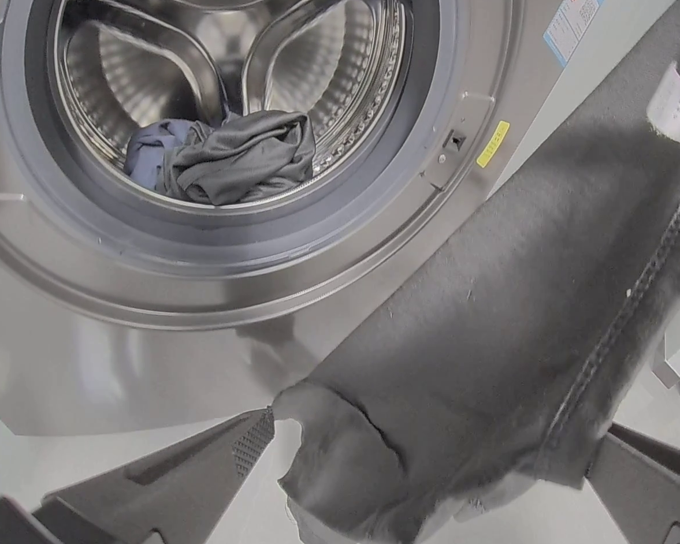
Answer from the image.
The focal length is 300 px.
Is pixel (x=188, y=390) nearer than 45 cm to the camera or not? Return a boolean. True
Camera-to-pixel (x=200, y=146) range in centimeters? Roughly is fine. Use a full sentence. Pixel (x=200, y=146) lies at roughly 27 cm from the camera.
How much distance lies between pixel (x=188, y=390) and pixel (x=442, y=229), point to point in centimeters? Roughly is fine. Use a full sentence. The distance of pixel (x=188, y=390) from pixel (x=442, y=229) is about 37 cm.
